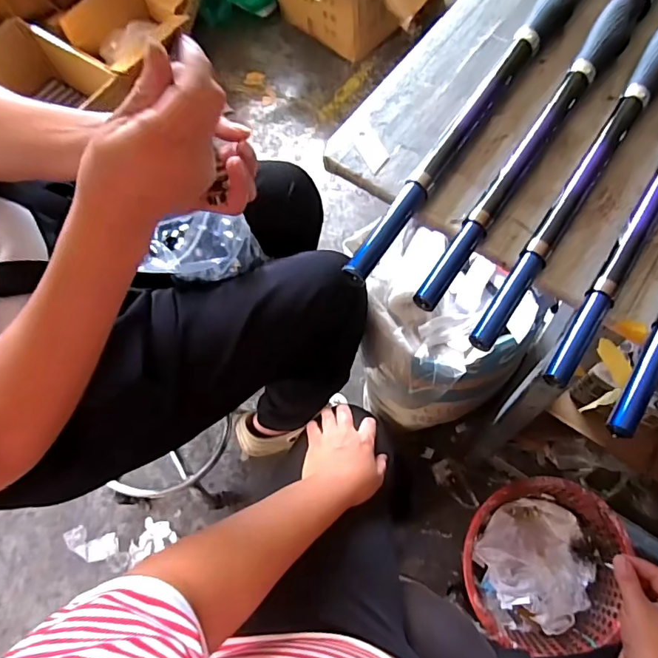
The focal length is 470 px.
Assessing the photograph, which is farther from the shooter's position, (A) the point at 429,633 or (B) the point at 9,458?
(A) the point at 429,633

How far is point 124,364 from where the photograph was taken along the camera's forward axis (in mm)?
502

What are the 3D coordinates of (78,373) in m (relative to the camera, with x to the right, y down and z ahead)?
(-0.186, 0.038, 0.396)

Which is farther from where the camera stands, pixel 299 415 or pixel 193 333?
pixel 299 415

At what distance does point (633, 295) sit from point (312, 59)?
1.504 m

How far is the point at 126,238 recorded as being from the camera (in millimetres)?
372

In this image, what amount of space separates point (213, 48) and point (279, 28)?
0.725 ft

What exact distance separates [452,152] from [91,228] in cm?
25.9

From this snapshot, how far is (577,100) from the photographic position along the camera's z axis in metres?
0.373

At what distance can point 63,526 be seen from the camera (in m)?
1.066

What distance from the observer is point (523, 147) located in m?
0.348

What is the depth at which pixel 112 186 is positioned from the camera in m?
0.342

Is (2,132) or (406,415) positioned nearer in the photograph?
(2,132)

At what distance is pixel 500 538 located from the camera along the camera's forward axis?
2.601 ft

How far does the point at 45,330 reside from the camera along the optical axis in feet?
1.182

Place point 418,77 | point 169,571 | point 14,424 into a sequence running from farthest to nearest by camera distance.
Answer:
point 418,77 > point 14,424 > point 169,571

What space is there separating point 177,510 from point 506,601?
703 mm

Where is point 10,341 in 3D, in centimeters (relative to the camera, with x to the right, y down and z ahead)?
(-20.9, 1.2, 35.7)

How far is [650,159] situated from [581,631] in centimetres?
74.4

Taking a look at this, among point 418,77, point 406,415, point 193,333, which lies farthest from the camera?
point 406,415

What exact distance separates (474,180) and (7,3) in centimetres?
145.8

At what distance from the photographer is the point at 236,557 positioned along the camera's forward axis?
36.3 centimetres

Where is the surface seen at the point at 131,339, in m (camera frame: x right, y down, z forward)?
(-0.192, 0.016, 0.515)
